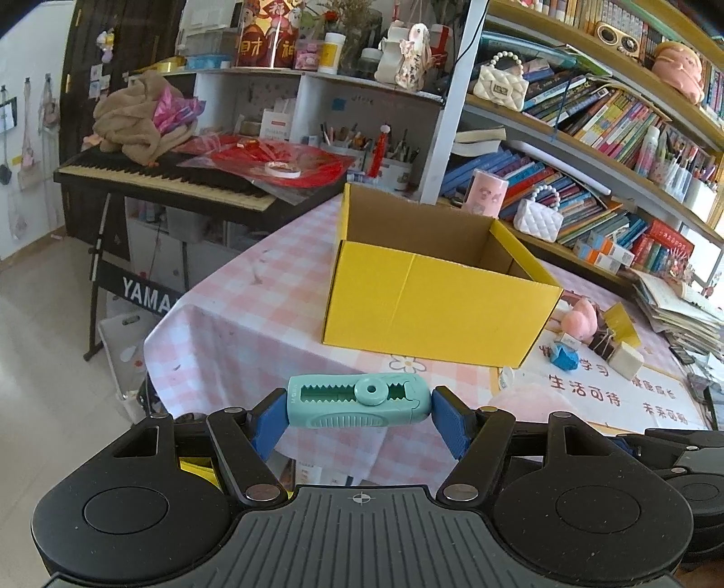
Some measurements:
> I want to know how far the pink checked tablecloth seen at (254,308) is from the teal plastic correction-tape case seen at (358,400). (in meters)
0.269 meters.
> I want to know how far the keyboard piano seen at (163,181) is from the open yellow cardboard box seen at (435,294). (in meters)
0.692 meters.
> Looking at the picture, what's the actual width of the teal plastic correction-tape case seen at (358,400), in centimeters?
2.1 centimeters.
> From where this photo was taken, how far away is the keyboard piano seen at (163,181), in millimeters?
645 millimeters.
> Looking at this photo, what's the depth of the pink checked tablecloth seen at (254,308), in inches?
14.5 inches.
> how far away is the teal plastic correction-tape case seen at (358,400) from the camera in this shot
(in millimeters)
130 millimeters.
